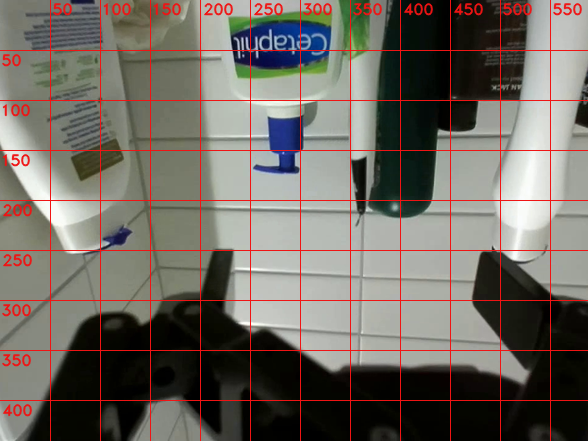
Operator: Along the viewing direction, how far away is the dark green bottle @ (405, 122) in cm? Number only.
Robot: 34.0
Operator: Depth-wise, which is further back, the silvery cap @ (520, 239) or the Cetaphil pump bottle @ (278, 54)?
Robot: Cetaphil pump bottle
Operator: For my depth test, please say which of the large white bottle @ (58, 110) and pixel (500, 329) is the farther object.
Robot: large white bottle @ (58, 110)
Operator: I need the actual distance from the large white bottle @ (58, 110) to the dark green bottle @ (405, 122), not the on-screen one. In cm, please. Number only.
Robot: 24.0
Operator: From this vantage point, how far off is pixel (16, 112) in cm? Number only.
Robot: 25.0
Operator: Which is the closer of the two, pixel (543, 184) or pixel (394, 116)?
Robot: pixel (543, 184)
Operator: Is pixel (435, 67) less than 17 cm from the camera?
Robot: no
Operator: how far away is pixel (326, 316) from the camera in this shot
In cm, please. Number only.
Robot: 51.6
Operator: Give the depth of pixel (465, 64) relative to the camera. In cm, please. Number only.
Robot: 32.8
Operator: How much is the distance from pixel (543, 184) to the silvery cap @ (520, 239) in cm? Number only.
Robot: 4.1
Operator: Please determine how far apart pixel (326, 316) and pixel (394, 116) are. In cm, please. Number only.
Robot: 26.0
